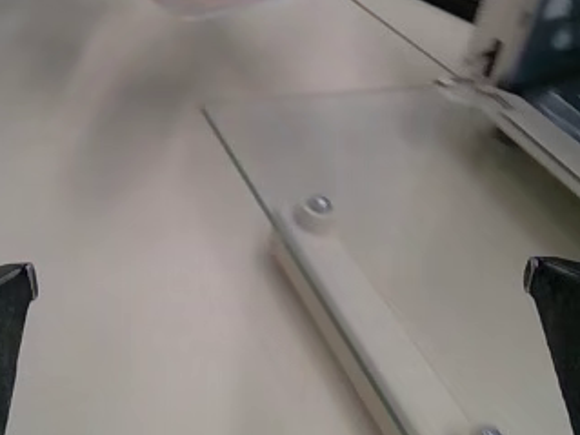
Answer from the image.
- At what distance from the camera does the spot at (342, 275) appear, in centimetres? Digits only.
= 24.6
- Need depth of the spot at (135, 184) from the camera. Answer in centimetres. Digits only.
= 30.0
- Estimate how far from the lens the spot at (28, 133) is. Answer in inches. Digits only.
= 12.6
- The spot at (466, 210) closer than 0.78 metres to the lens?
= yep
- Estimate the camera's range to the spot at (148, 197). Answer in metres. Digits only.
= 0.295
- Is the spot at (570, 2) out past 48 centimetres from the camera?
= nope
